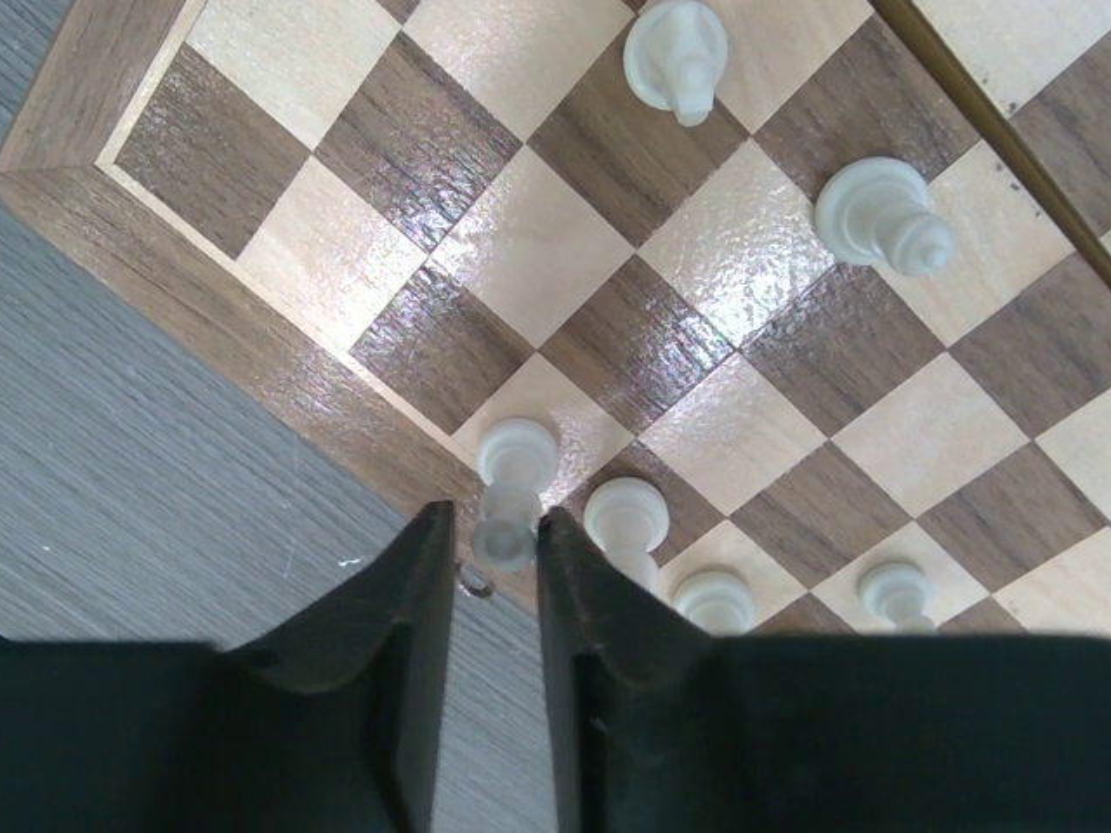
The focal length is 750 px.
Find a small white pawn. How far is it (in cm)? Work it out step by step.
Pixel: (875, 224)
Opposite edges: (877, 265), (898, 159)
Size in the image = √((898 − 877)² + (265 − 159)²) = 108 px
Real size ≈ 1.9 cm
Distance = focal length × real size ÷ size in the image = 750 × 1.9 ÷ 108 = 13.2 cm
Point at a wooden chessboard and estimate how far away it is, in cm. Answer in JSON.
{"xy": [375, 190], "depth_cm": 15.2}
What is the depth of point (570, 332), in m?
0.16
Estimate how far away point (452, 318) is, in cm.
16.3
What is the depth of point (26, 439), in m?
0.22
